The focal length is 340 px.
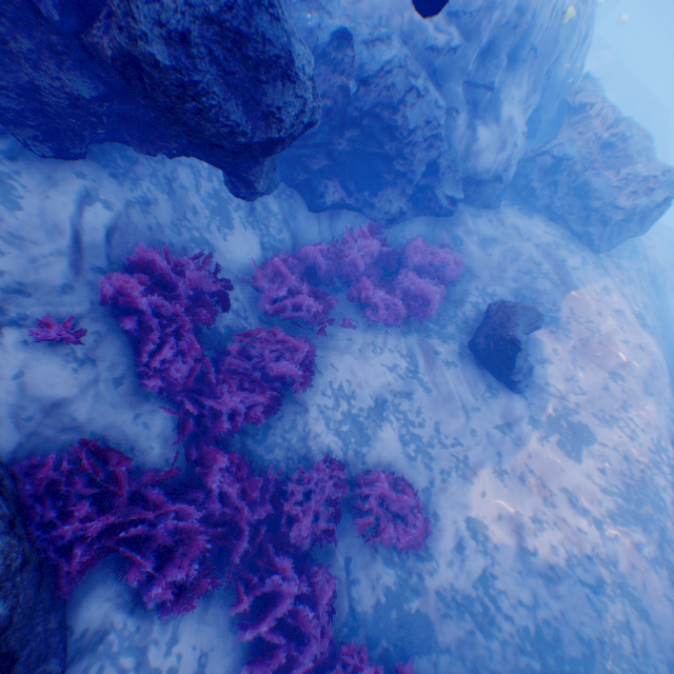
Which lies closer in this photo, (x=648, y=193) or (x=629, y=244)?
(x=648, y=193)

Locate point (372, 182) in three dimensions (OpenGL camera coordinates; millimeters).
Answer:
(982, 4296, -9383)

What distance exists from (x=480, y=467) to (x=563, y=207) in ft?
31.0

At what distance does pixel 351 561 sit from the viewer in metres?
5.75

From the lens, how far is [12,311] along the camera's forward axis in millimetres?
3809

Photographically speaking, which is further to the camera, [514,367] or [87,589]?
[514,367]

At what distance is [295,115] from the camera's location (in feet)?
13.5

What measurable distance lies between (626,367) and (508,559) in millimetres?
6081

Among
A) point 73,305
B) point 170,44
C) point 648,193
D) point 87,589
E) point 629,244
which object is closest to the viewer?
point 170,44

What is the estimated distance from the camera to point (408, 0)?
827cm

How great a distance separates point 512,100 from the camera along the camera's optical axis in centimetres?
998

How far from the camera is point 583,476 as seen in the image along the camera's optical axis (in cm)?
726

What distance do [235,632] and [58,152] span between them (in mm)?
6927

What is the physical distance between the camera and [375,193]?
9445 mm

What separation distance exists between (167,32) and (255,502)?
18.7ft

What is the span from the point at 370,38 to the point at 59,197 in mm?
6345

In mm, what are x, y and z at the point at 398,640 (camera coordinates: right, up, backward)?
(978, -4821, -5348)

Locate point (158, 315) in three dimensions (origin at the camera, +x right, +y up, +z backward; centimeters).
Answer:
(-257, 31, -485)

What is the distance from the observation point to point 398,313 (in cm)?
817

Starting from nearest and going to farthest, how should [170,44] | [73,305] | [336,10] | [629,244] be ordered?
[170,44]
[73,305]
[336,10]
[629,244]

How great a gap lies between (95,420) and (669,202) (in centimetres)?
1625

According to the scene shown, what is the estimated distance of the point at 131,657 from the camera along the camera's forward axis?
3.60 meters

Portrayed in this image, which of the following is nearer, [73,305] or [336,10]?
[73,305]
